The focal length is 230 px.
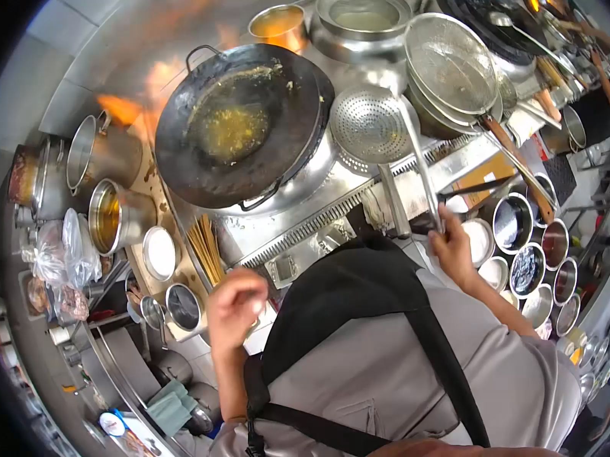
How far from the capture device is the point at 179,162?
51.3cm

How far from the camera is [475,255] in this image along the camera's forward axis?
1.563ft

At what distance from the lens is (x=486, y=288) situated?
0.323 meters

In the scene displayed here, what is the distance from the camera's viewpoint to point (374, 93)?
0.556 meters

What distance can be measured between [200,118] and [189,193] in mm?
235

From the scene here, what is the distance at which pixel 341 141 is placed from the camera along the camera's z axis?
57.1cm

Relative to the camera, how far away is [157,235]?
2.063 ft

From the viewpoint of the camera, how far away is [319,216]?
66.1 centimetres

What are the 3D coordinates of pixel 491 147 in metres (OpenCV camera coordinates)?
(0.575, -0.257, 0.523)

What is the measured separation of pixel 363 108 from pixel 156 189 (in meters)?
0.729

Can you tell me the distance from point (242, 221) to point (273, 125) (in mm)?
304

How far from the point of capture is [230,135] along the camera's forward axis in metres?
0.576

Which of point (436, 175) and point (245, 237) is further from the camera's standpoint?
point (245, 237)

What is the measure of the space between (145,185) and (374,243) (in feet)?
2.730

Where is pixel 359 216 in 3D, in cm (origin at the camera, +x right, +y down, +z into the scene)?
(13.6, -3.0, 57.2)

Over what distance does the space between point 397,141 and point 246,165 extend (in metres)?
0.414

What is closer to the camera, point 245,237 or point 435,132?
point 435,132

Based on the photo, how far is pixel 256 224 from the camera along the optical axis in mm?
695

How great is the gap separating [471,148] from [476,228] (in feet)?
0.821

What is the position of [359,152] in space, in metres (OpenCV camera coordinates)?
(0.143, -0.203, 0.583)

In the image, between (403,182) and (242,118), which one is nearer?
(403,182)
